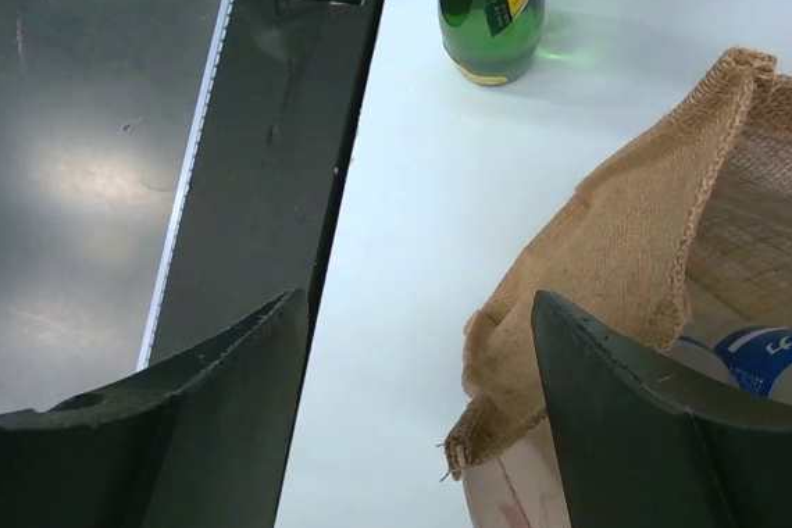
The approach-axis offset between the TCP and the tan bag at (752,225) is 10 cm.
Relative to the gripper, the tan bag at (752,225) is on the right.
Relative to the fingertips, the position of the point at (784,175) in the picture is higher.
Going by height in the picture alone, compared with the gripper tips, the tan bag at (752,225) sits higher.
